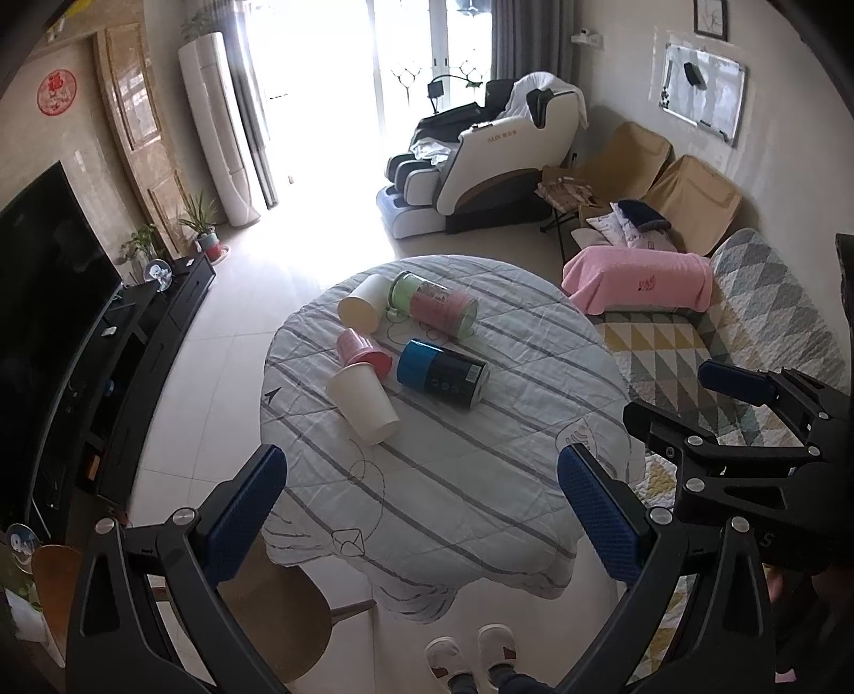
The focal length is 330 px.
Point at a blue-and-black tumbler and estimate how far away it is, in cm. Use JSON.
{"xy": [442, 372], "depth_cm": 40.8}
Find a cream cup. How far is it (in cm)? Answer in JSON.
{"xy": [363, 306], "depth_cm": 48.4}
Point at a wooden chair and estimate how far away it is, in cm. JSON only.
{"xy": [273, 614], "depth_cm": 41.9}
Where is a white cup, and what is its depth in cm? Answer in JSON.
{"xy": [363, 402], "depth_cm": 38.4}
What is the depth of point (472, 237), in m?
1.962
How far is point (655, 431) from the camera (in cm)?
11.1
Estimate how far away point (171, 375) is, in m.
1.375
